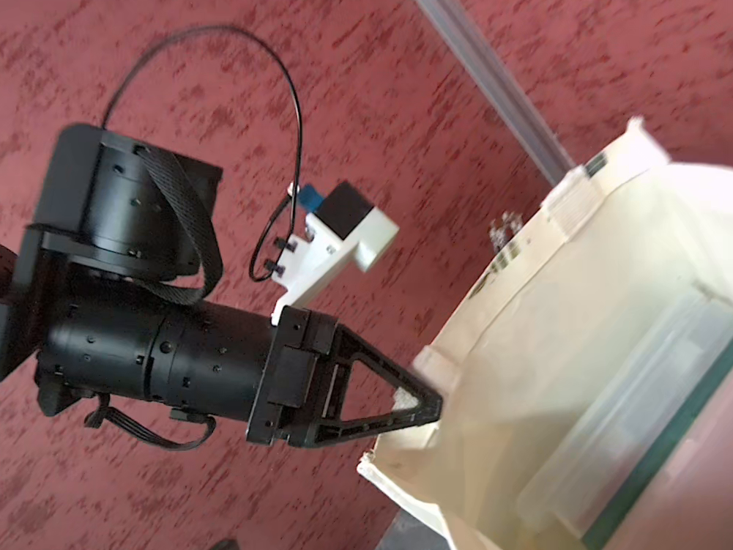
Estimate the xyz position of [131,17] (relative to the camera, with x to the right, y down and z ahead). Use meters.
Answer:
(-0.245, -0.264, 0.627)

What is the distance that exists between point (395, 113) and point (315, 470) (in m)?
0.48

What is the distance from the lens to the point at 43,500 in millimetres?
623

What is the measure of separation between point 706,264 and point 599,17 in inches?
15.57

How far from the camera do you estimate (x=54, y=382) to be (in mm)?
282

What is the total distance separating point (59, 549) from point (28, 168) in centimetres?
38.6

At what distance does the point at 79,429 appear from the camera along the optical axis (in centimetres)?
63.0

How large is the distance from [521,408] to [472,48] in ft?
1.91

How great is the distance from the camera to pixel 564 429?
1.067 ft

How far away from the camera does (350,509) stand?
2.402 feet

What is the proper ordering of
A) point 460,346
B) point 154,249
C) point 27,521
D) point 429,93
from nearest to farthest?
point 154,249 < point 460,346 < point 27,521 < point 429,93

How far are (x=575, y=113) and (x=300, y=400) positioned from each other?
25.03 inches

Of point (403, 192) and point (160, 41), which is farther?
point (403, 192)

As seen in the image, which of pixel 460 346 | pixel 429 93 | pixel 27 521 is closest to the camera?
pixel 460 346

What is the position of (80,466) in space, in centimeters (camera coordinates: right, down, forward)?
(-30.4, 20.0, 63.2)

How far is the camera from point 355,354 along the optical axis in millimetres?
290

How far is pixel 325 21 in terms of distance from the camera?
2.269ft

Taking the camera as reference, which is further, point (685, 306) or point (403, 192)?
point (403, 192)

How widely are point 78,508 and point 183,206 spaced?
50.3cm

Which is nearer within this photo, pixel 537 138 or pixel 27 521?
pixel 27 521

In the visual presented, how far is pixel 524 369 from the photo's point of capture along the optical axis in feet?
1.05

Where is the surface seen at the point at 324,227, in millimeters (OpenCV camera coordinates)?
(-21, -26, 305)

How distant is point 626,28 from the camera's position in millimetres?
536
